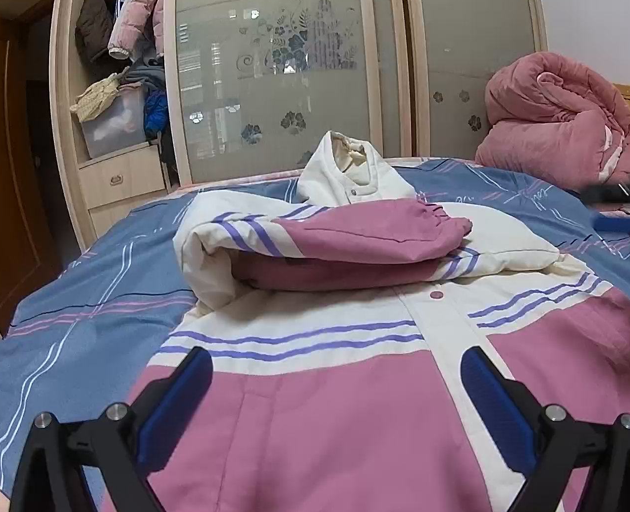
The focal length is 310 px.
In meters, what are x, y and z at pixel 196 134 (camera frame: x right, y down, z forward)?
(-0.468, -0.473, 1.058)

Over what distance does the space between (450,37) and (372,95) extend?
506 mm

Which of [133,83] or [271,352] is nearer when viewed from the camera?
[271,352]

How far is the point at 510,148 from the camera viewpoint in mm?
863

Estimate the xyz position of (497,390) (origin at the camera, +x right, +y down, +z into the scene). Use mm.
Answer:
(57, 42, 76)

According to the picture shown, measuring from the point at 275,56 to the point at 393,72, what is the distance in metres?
0.49

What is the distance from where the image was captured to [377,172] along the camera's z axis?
595mm

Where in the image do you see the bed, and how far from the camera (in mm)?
(87, 304), 341 mm

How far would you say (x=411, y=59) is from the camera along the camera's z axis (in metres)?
1.06

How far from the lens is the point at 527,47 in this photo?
103.4 centimetres

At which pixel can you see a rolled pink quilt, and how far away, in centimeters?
(562, 120), 68.8 centimeters

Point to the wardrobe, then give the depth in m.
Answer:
[286,61], 0.996 m

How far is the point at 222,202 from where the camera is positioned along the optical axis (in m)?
0.29

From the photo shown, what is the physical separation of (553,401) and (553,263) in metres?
0.22

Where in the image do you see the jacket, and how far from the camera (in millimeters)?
(335, 418), 178 millimeters

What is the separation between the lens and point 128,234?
620 millimetres

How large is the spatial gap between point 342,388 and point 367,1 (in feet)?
4.41

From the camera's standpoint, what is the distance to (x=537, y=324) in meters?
0.23

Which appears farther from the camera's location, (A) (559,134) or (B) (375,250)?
(A) (559,134)

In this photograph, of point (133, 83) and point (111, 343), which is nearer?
point (111, 343)

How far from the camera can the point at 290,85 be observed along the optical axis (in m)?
1.04
